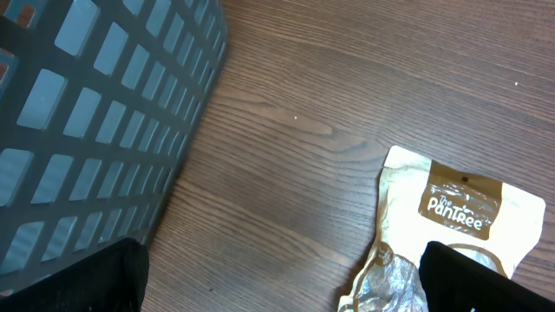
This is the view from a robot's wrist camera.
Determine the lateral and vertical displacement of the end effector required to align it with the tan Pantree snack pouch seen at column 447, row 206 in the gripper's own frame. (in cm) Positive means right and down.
(17, 9)

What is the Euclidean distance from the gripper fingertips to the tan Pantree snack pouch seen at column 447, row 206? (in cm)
25

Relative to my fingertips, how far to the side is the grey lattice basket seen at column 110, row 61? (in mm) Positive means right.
-89

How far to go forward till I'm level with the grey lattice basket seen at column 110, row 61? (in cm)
9

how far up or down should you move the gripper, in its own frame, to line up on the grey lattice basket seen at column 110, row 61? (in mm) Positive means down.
-52

